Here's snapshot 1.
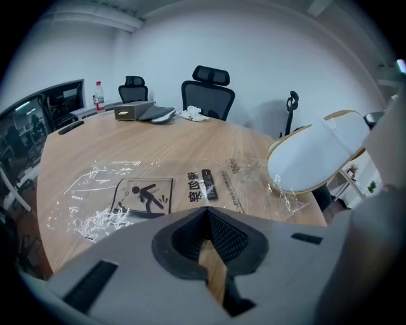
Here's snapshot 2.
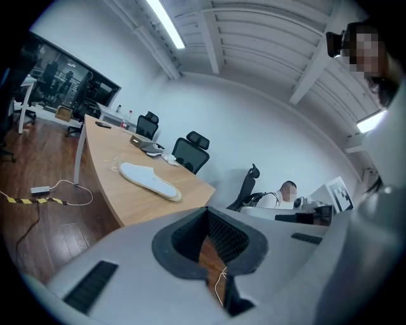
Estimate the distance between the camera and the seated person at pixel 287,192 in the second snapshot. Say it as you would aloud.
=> ninety centimetres
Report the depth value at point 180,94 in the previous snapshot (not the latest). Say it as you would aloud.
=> one hundred thirty-four centimetres
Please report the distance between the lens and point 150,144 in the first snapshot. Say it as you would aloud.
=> twenty-two centimetres
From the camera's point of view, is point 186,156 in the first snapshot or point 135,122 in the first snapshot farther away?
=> point 135,122 in the first snapshot
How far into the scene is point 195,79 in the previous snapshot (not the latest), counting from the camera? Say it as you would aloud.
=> seventy-six centimetres
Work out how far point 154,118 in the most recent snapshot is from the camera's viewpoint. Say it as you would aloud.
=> one hundred eighty-two centimetres
